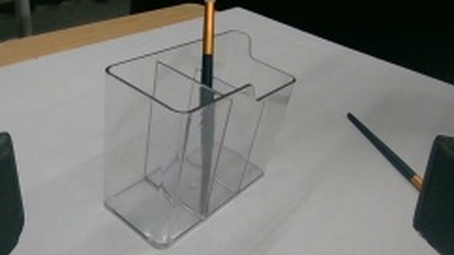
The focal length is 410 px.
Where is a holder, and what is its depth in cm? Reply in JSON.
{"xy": [184, 147], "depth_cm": 21.2}
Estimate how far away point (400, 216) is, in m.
0.320
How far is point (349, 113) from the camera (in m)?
0.446
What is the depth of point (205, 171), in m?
0.246
